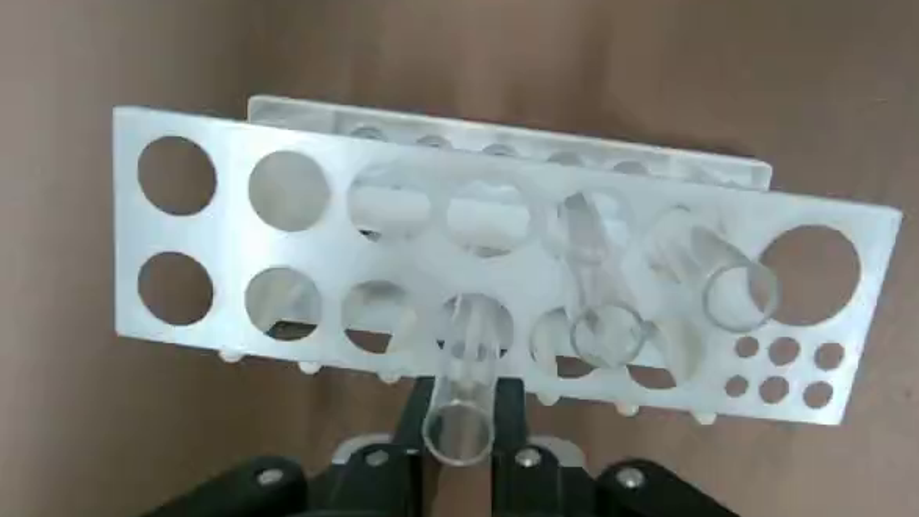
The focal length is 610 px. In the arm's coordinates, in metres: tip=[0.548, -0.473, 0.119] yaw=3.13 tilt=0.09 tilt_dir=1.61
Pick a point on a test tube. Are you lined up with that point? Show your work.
Test tube: pixel (457, 431)
Going straight down, the gripper lands at: (471, 410)
Error right in the image ≈ -0.001 m
Error up in the image ≈ 0.010 m, ignoring height (the point only appears below the landing spot because of the viewpoint)
Image right, in the arm's axes = (cos(yaw), sin(yaw)) = (cos(3.13), sin(3.13)) = (-1.000, 0.012)
Image up, in the arm's axes = (-sin(yaw), cos(yaw)) = (-0.012, -1.000)
Move = error right · image right + error up · image up = -0.001 · (-1.000, 0.012) + 0.010 · (-0.012, -1.000) = (0.001, -0.010) m
New position = tip + move = (0.548, -0.473) + (0.001, -0.010) = (0.549, -0.483) m
Length of the move = √(0.001² + (-0.010)²) = 0.010 m
Lined up (within 0.02 m)? 0.010 < 0.02, so yes
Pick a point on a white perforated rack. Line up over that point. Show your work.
White perforated rack: pixel (395, 201)
Going straight down, the gripper lands at: (471, 410)
Error right in the image ≈ -0.023 m
Error up in the image ≈ 0.049 m
Image right, in the arm's axes = (cos(yaw), sin(yaw)) = (cos(3.13), sin(3.13)) = (-1.000, 0.012)
Image up, in the arm's axes = (-sin(yaw), cos(yaw)) = (-0.012, -1.000)
Move = error right · image right + error up · image up = -0.023 · (-1.000, 0.012) + 0.049 · (-0.012, -1.000) = (0.022, -0.049) m
New position = tip + move = (0.548, -0.473) + (0.022, -0.049) = (0.570, -0.522) m
Length of the move = √(0.022² + (-0.049)²) = 0.054 m
Lined up before moving (within 0.02 m)? 0.054 ≥ 0.02, so no
